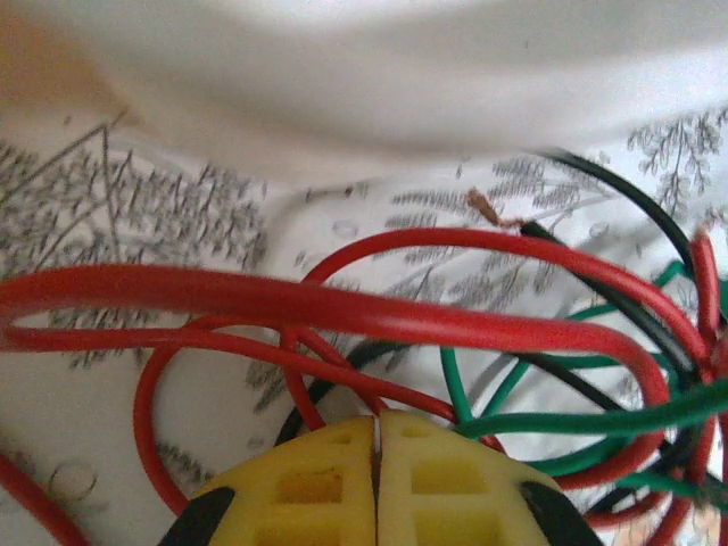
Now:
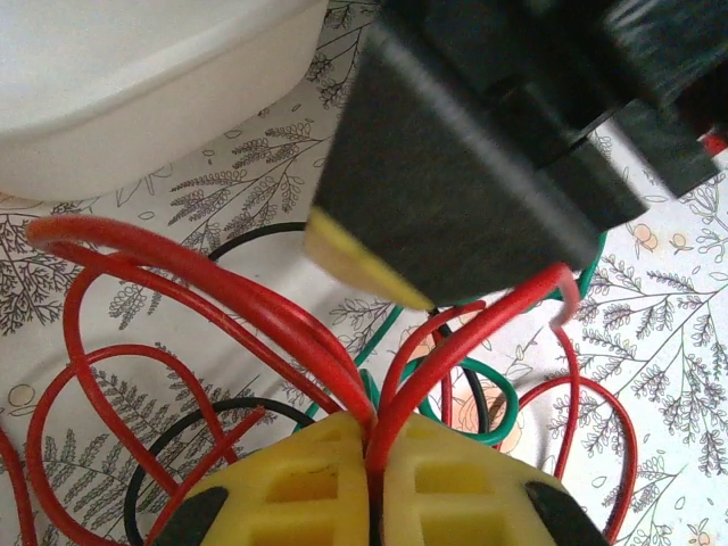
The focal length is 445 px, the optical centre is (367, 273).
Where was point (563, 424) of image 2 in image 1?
out of view
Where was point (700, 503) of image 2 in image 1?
out of view
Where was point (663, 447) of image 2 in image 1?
out of view
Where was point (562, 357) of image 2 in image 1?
out of view
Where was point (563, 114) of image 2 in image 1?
moved
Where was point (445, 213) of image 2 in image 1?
out of view
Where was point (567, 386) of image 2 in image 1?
out of view
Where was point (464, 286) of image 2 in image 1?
moved
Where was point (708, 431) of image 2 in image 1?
out of view
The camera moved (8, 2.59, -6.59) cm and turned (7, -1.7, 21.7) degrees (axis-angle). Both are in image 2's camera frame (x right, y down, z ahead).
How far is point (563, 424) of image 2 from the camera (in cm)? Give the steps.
Same point in image 1: out of view, so can't triangulate
Estimated depth ≈ 17.6 cm
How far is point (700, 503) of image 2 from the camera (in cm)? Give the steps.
Same point in image 1: out of view, so can't triangulate
Estimated depth ≈ 17.9 cm
